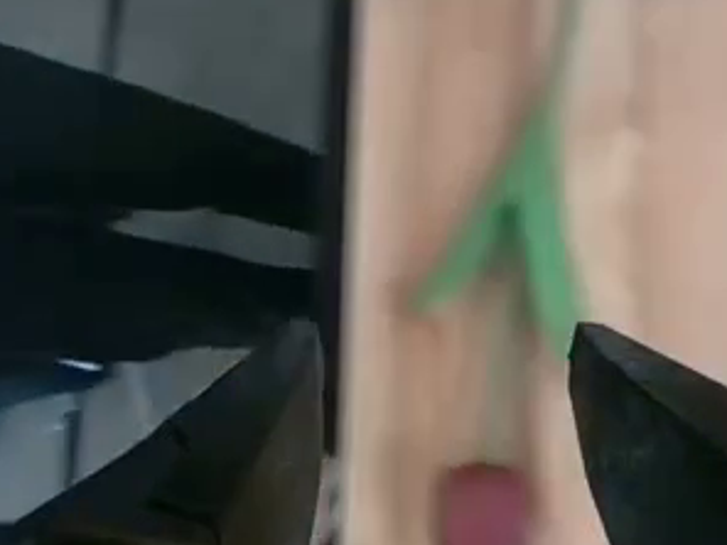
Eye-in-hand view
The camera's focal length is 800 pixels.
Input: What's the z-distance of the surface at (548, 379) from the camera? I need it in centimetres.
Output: The surface at (548, 379) sits about 29.0 centimetres away.
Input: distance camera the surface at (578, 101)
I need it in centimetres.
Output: I'd estimate 29.5 centimetres.
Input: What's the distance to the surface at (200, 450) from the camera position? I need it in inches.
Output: Close to 2.8 inches.
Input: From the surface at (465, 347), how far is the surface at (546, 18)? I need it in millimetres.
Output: 134 millimetres
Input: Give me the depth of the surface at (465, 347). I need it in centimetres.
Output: The surface at (465, 347) sits about 31.5 centimetres away.
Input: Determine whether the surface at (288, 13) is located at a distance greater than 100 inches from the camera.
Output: no
